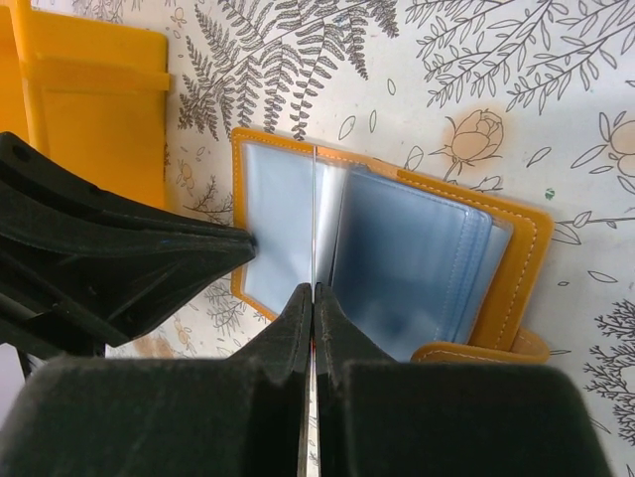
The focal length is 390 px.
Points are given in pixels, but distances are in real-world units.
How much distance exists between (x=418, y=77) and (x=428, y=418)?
0.462ft

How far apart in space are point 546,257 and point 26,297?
0.632ft

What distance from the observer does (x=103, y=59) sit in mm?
206

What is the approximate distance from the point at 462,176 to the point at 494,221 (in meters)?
0.021

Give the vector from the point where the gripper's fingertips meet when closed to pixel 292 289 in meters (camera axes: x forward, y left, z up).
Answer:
(0.059, 0.012, -0.005)

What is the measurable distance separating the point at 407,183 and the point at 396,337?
0.065 meters

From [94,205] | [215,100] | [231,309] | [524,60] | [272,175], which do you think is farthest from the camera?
[231,309]

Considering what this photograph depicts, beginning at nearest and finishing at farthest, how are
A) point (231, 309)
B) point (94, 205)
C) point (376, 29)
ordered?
point (376, 29) → point (94, 205) → point (231, 309)

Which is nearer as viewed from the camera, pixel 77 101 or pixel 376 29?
pixel 376 29

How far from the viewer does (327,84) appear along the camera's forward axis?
172 millimetres

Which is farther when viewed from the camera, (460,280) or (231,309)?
(231,309)

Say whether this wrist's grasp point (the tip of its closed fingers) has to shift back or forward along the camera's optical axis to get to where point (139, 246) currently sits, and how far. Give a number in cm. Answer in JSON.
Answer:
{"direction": "forward", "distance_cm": 2.4}

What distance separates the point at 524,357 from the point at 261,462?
0.374 feet

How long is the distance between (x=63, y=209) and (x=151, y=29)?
143 mm

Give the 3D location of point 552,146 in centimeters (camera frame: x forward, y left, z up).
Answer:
(12.4, -7.5, 3.1)

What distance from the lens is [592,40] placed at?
0.112m

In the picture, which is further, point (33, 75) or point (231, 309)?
point (231, 309)

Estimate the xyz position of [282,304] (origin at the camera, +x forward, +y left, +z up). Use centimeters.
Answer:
(21.6, 2.0, -3.4)

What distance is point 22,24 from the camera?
0.574 ft

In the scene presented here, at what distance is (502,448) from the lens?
3.0 centimetres

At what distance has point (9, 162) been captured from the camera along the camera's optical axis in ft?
0.490

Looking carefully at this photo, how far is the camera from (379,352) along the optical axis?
85 millimetres

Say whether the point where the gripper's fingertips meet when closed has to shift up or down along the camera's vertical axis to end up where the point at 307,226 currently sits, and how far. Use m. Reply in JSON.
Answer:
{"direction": "up", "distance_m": 0.028}

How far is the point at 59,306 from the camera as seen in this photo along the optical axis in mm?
166

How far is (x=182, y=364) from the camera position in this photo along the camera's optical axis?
0.034m

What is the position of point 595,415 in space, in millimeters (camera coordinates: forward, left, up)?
(134, -97, -60)

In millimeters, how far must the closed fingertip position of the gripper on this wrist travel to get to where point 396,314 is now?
39
